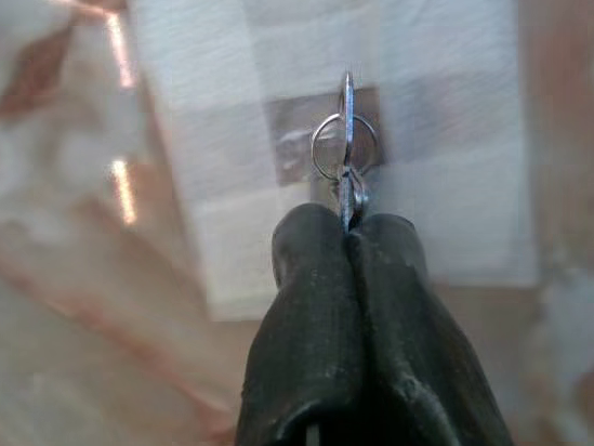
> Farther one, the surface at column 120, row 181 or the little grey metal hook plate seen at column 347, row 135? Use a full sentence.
Checking the surface at column 120, row 181 against the little grey metal hook plate seen at column 347, row 135, the farther from the camera turns out to be the surface at column 120, row 181.
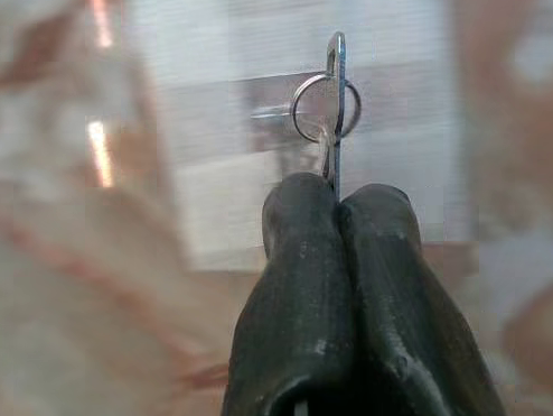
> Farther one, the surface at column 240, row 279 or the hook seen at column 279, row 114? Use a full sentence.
Checking the surface at column 240, row 279 against the hook seen at column 279, row 114, the farther from the camera turns out to be the surface at column 240, row 279.
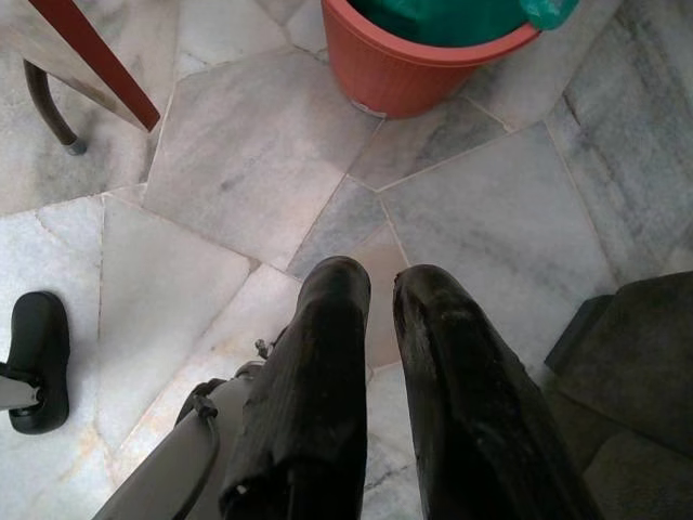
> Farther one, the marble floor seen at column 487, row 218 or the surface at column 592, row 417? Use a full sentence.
Checking the marble floor seen at column 487, row 218 against the surface at column 592, row 417, the farther from the camera turns out to be the marble floor seen at column 487, row 218.
